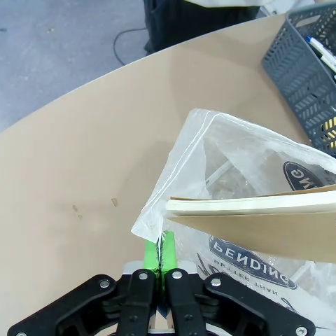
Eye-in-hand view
Which is the more distant of the spot at pixel (66, 43) and the spot at pixel (254, 97)?
the spot at pixel (66, 43)
Which is the more distant of the spot at pixel (4, 12) and the spot at pixel (298, 132)?
the spot at pixel (4, 12)
Which is the more distant of the spot at pixel (280, 77) and the spot at pixel (31, 15)?
the spot at pixel (31, 15)
Estimate how far from the lens the spot at pixel (290, 22) is.
around 0.274 meters
